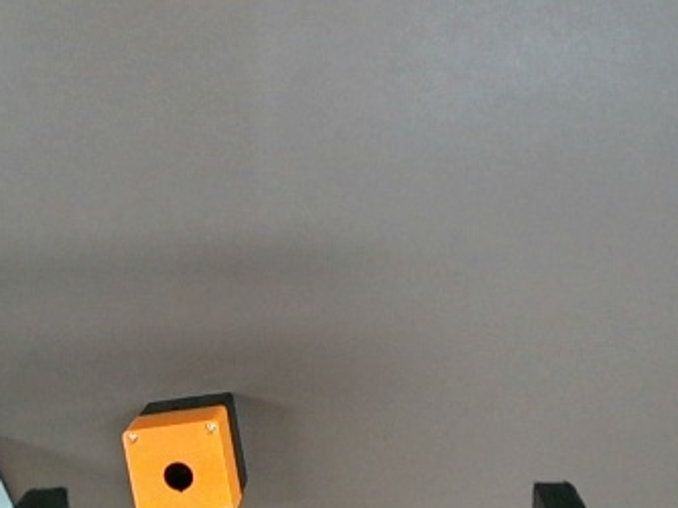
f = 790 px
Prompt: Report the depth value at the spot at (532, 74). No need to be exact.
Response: 59cm

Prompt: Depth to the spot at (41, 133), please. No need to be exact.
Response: 61cm

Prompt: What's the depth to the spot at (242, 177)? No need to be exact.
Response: 61cm

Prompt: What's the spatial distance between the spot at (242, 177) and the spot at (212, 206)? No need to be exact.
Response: 3cm

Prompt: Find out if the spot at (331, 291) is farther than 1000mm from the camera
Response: No

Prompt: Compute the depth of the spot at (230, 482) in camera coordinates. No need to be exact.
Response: 59cm

